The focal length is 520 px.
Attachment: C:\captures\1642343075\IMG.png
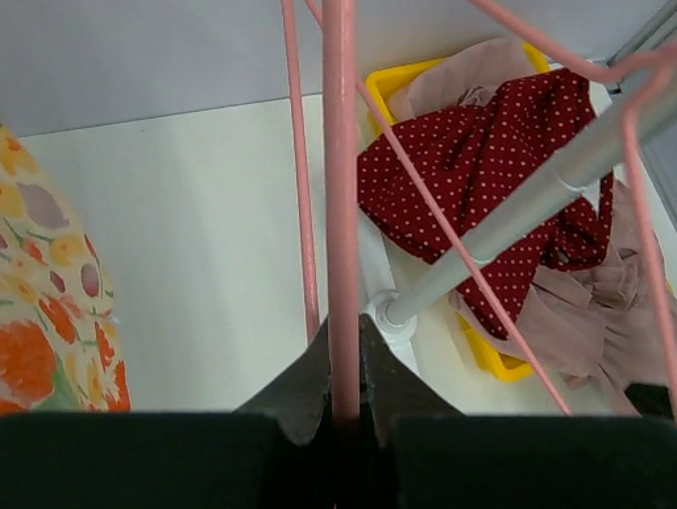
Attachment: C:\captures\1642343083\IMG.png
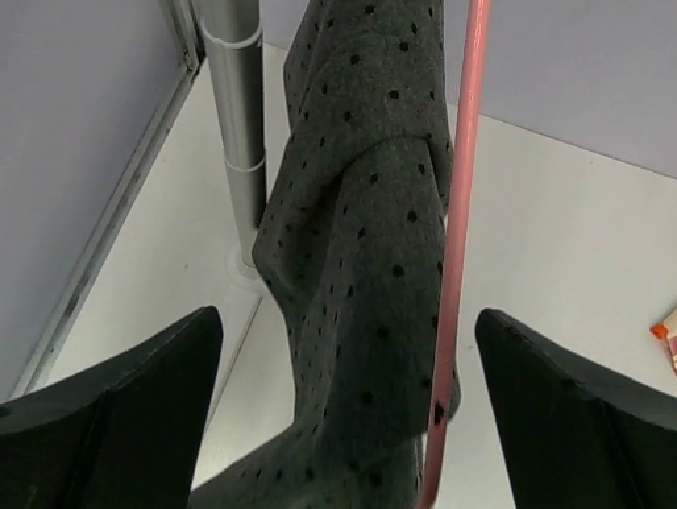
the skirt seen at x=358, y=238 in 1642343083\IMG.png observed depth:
19 centimeters
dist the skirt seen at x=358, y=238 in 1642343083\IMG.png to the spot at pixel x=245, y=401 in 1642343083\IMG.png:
34 centimeters
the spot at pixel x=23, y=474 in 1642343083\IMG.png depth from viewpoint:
6 centimeters
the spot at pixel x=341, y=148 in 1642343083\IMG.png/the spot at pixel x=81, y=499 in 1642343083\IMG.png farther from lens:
The spot at pixel x=341, y=148 in 1642343083\IMG.png
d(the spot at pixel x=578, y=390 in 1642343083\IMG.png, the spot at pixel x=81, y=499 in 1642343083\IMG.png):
8 centimeters
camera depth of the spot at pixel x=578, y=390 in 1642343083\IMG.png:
9 centimeters
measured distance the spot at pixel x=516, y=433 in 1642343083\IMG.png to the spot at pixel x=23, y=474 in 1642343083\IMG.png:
10 centimeters
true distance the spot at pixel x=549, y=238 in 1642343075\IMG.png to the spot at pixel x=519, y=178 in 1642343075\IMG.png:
7 centimeters
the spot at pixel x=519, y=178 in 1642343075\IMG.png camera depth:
49 centimeters
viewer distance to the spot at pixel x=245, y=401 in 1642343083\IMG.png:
49 centimeters
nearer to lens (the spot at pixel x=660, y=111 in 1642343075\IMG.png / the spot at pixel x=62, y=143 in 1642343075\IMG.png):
The spot at pixel x=660, y=111 in 1642343075\IMG.png
